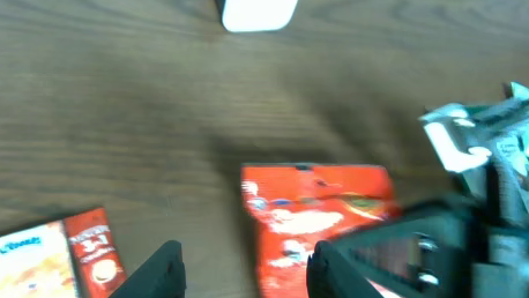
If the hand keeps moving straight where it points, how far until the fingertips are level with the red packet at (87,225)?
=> 16.7 centimeters forward.
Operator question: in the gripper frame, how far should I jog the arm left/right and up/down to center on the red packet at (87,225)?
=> It's 12.6 centimeters to the left and 13.3 centimeters down.
